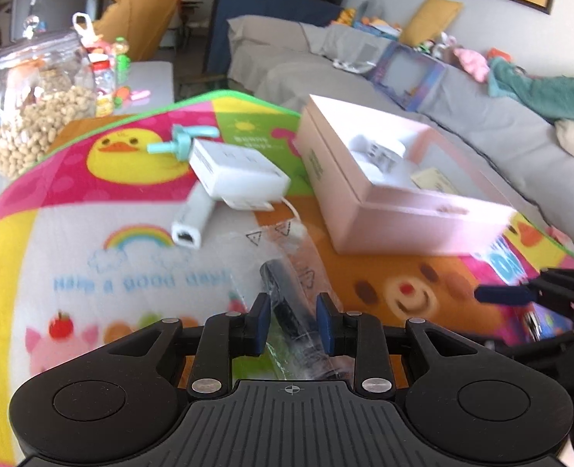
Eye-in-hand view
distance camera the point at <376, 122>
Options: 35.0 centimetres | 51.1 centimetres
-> 35.0 centimetres
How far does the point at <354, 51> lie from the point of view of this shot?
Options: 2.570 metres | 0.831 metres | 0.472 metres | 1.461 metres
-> 1.461 metres
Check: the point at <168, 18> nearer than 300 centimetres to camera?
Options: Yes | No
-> Yes
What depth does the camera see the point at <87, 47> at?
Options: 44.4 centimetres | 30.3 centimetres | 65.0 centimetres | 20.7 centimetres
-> 65.0 centimetres
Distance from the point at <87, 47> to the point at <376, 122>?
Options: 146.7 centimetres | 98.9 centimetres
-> 98.9 centimetres
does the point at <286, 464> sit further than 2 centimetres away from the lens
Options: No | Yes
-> Yes
